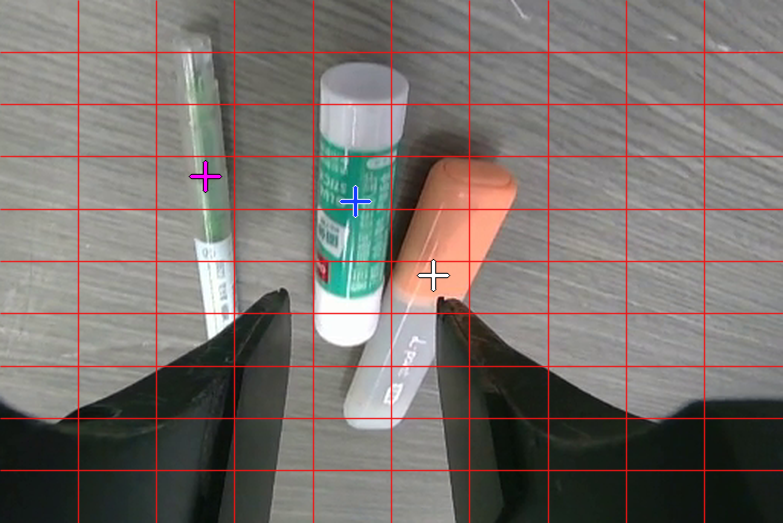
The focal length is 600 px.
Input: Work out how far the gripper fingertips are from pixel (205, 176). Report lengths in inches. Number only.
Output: 2.0
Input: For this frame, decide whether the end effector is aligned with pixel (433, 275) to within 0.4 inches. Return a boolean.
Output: False
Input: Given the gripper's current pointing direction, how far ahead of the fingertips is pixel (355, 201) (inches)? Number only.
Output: 0.6
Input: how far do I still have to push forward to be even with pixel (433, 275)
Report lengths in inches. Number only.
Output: 0.7
